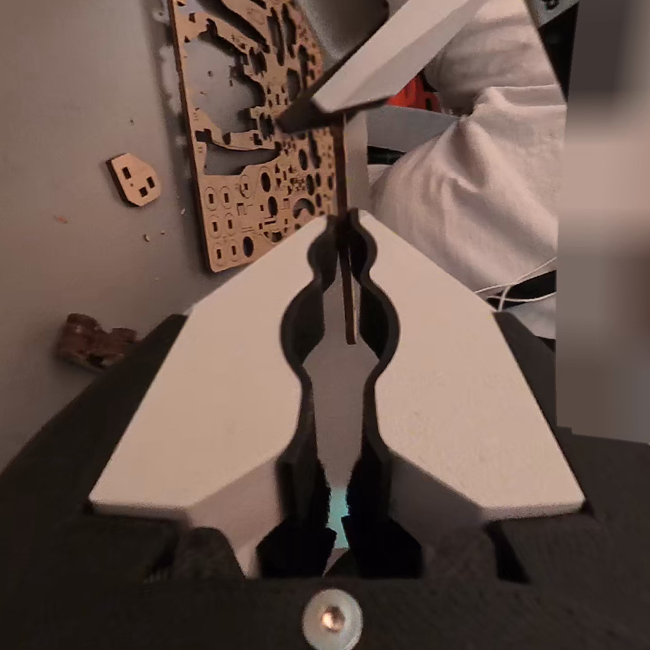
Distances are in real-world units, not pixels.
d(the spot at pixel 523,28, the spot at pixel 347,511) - 38 cm
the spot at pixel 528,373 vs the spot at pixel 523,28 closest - the spot at pixel 528,373
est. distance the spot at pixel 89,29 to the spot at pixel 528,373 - 18 cm
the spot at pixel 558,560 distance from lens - 6 cm
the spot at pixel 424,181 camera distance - 40 cm
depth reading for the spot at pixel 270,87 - 27 cm
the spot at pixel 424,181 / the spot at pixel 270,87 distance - 17 cm
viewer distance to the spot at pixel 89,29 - 17 cm
